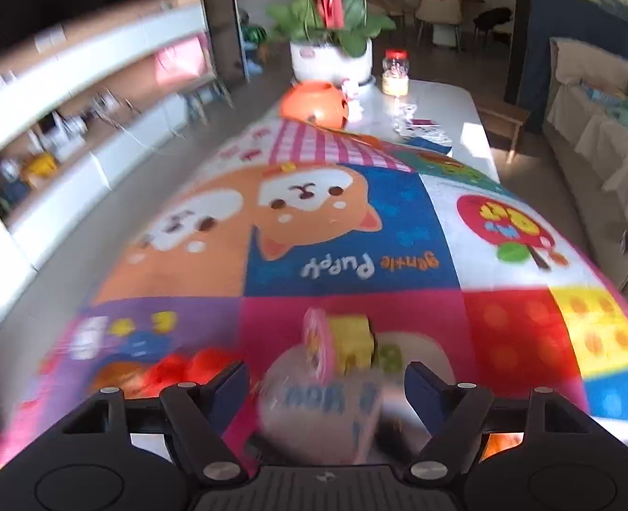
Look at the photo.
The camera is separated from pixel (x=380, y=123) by 82.8 centimetres.
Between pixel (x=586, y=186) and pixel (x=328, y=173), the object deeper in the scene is pixel (x=586, y=186).
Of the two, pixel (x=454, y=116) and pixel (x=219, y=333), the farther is pixel (x=454, y=116).
